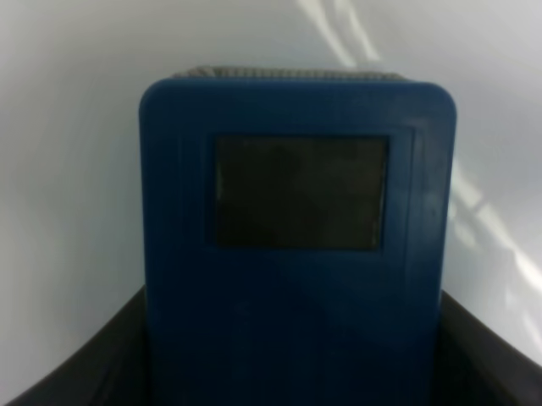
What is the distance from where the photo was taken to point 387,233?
0.303 ft

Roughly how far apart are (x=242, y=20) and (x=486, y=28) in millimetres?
57

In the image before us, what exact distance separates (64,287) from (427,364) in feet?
0.300

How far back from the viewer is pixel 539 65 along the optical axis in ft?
0.400

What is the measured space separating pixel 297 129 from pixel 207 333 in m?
0.041

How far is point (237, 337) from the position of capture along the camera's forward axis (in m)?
0.096

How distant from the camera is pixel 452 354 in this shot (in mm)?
93

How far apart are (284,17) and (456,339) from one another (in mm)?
80

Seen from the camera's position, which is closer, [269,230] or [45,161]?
[269,230]

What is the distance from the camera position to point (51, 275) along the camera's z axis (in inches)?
5.26

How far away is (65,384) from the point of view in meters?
0.079

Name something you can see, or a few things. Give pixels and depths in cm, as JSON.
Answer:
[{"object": "board eraser", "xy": [297, 237], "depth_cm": 9.3}]

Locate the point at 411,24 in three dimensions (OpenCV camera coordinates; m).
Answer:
(0.033, -0.043, 0.121)

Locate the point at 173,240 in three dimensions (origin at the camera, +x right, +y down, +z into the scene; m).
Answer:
(-0.017, 0.006, 0.093)

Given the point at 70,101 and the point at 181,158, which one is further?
the point at 70,101

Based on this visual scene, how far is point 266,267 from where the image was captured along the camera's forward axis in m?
0.093

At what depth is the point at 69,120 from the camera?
12.7 cm
